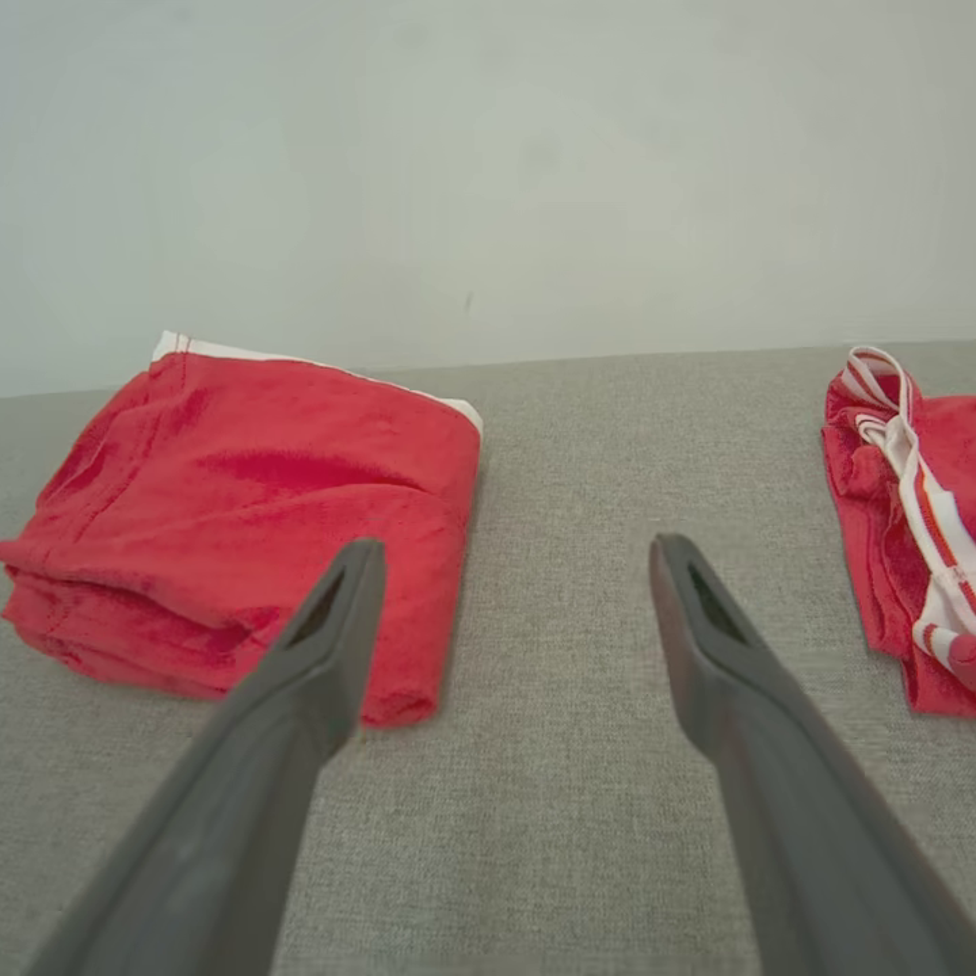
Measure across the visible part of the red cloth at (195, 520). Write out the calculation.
Actual size ≈ 15.8 cm
Edges: (39, 496), (461, 562)
Size in the image = √((461 - 39)² + (562 - 496)²) = 427 px
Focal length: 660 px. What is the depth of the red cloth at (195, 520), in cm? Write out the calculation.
Distance from the camera = focal length × actual size / size in the image = 660 × 15.8 / 427 = 24.4 cm
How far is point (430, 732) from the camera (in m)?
0.207
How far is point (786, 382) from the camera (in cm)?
38.0
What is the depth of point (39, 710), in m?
0.228
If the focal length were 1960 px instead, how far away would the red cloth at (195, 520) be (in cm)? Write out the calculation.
Distance from the camera = focal length × actual size / size in the image = 1960 × 15.8 / 427 = 72.5 cm
